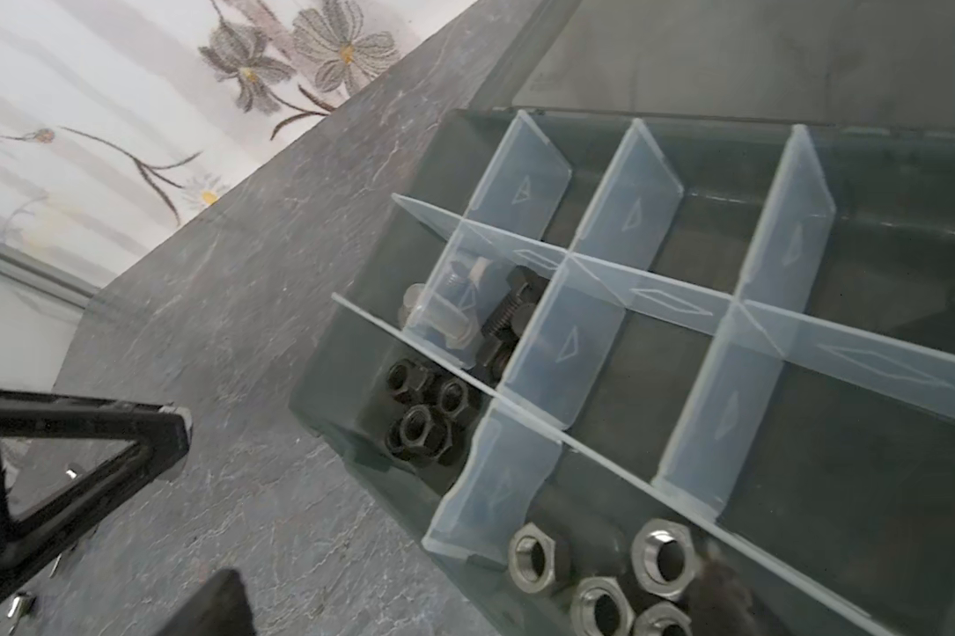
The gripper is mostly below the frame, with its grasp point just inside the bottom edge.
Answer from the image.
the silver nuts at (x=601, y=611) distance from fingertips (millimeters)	160
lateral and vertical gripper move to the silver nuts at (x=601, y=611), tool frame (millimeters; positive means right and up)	(53, -125)
